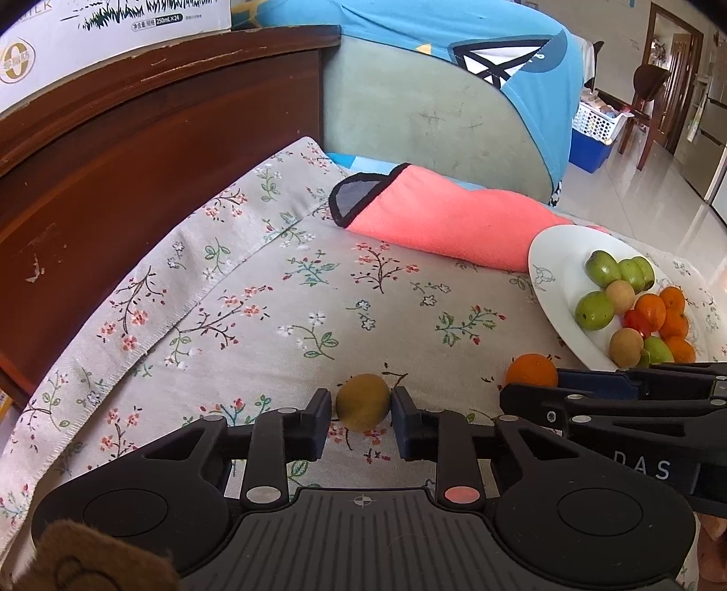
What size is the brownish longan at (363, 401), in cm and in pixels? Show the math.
Actual size: about 2.6 cm
Edges: (346, 382), (381, 422)
Size in the image = sqrt((381 - 346)^2 + (422 - 382)^2) = 53 px
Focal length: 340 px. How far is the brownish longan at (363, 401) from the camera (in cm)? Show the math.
Depth = focal length * actual size / size in the image = 340 * 2.6 / 53 = 16.7 cm
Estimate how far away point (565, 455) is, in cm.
7.2
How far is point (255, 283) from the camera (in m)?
0.243
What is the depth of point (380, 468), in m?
0.157
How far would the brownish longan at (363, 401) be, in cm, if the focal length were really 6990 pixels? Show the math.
Depth = focal length * actual size / size in the image = 6990 * 2.6 / 53 = 342.9 cm
